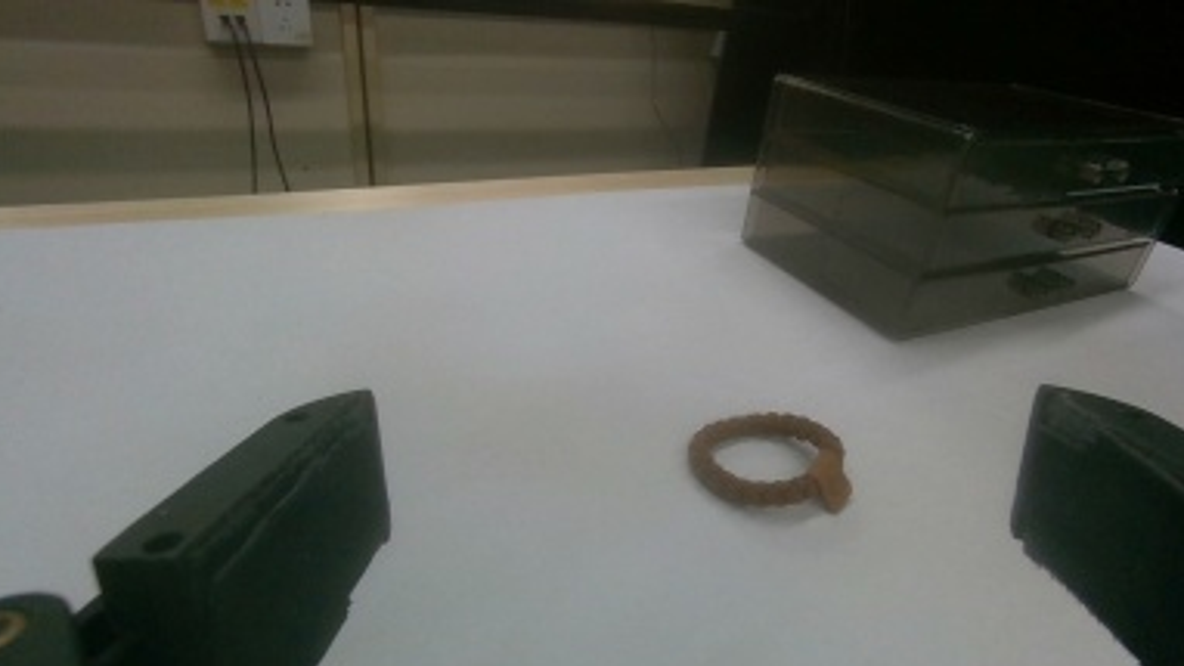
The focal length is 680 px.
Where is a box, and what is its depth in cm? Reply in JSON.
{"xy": [962, 202], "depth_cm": 30.9}
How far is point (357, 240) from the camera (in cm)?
36.4
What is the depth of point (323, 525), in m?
0.08
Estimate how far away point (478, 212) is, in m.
0.42
